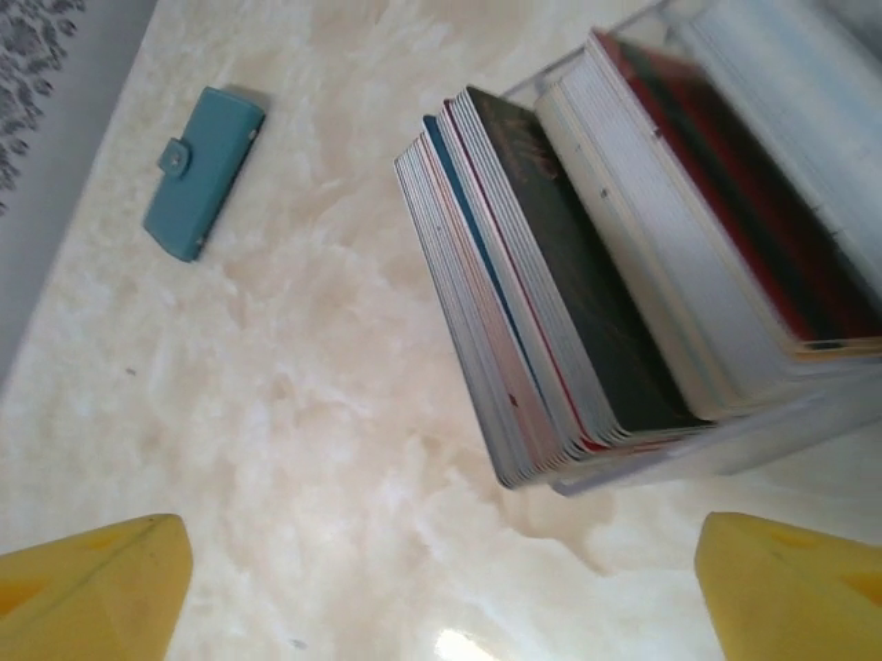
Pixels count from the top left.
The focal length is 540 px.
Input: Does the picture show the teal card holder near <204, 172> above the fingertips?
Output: Yes.
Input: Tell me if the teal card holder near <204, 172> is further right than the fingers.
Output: no
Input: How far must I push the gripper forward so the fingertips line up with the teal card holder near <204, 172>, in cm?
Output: The teal card holder near <204, 172>: 27.2 cm.
